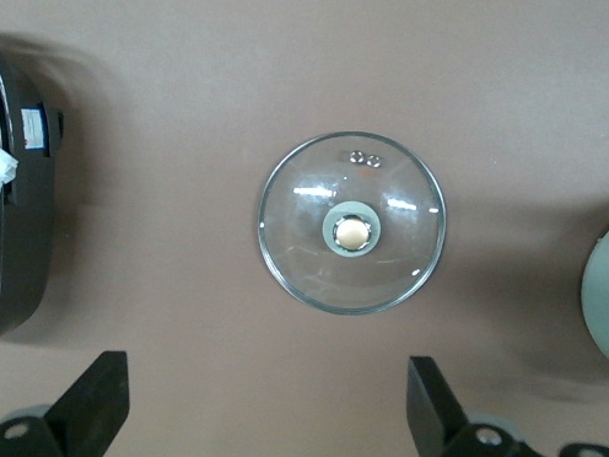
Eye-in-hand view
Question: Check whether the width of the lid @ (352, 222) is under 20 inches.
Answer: Yes

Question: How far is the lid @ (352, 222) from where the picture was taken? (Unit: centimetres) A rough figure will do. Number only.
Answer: 56

